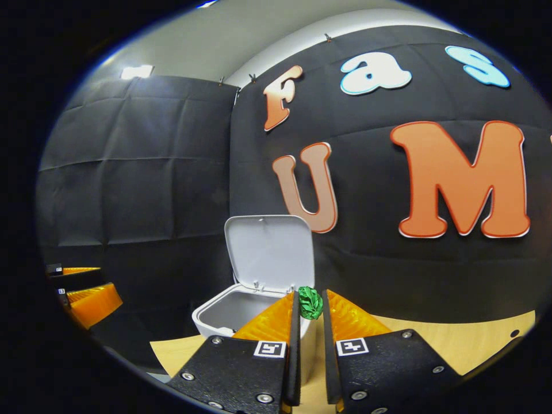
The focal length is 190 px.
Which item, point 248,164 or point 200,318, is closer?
point 200,318

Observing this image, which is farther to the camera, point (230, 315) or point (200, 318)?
point (230, 315)

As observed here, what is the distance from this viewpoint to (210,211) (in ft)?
2.864

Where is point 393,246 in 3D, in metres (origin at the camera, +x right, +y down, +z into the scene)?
(0.311, 0.120, 0.405)

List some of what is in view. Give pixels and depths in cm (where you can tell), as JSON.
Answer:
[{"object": "green crumpled paper", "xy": [310, 302], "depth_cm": 12.7}, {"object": "light wooden desktop", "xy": [452, 339]}]

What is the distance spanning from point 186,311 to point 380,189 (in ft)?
3.358

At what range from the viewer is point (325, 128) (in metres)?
0.523

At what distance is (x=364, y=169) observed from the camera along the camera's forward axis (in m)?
0.445

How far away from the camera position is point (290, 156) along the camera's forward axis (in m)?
0.647

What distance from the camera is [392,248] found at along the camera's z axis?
408mm

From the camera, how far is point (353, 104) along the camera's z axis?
43.4 centimetres

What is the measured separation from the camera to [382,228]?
0.426 m

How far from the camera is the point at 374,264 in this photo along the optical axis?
45.5 centimetres

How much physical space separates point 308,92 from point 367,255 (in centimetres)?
67.9

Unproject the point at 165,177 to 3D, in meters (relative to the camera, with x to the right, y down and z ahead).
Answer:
(-0.526, -0.156, 0.743)

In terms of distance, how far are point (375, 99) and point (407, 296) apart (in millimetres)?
671

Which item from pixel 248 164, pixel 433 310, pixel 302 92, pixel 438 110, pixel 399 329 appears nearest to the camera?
pixel 438 110

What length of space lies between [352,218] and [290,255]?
24.3cm
